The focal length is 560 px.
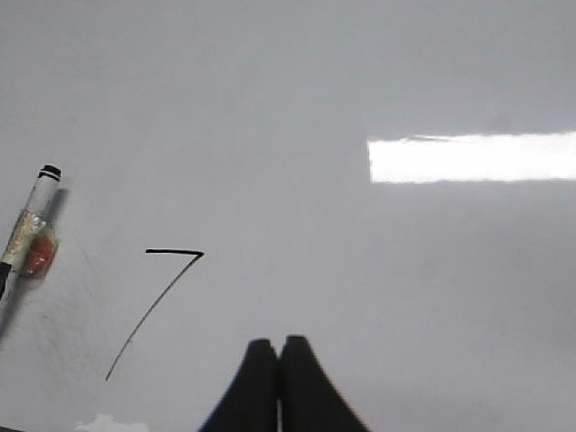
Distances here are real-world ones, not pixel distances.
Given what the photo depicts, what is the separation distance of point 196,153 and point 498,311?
24.2 centimetres

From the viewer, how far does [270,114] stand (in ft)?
1.389

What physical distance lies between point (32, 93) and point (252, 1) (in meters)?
0.218

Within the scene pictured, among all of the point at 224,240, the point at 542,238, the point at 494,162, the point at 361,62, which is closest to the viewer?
the point at 542,238

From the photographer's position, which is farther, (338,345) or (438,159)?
(438,159)

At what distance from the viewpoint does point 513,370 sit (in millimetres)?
304

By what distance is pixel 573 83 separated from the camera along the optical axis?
0.362m

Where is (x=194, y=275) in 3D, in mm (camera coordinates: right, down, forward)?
(-64, 41, 387)

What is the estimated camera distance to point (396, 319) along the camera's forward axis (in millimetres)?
333

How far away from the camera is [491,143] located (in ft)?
1.185

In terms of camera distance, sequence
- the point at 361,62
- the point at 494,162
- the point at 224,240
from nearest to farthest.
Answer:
the point at 494,162, the point at 224,240, the point at 361,62

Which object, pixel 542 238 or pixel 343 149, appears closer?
pixel 542 238

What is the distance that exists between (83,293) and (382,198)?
0.226 m

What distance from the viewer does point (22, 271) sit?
422 millimetres

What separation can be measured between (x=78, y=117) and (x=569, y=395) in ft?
1.371

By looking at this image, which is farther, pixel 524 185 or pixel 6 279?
pixel 6 279

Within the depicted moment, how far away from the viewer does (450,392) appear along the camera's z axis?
0.310 m

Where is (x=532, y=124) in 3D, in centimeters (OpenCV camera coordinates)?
(15.3, -5.7, 35.9)

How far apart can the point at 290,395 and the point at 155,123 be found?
0.396 meters

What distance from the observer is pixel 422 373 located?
31.7 cm

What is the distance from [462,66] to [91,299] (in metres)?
0.308

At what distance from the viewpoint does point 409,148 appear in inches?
14.84

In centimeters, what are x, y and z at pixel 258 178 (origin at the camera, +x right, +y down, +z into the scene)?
(-2.1, -2.7, 40.3)
